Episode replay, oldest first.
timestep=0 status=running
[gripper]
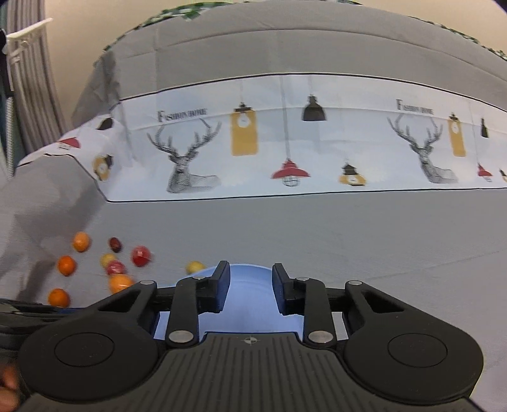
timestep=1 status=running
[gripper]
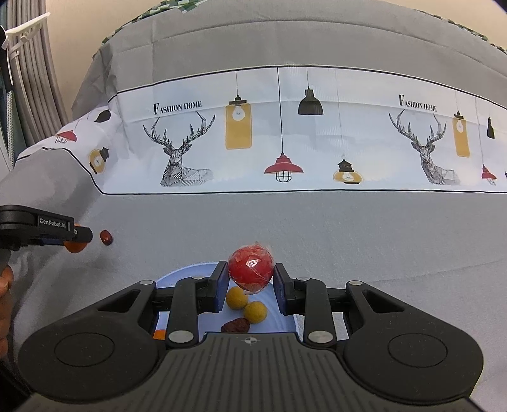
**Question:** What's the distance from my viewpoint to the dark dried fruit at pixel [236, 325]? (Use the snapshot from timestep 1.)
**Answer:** Maybe 23.6 cm.

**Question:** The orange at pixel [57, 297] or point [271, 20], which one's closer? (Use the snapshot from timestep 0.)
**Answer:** The orange at pixel [57, 297] is closest.

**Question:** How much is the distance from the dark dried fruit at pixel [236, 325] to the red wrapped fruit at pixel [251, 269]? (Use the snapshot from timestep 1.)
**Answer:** Estimated: 13.9 cm.

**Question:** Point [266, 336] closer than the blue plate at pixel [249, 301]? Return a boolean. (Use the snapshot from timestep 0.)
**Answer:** True

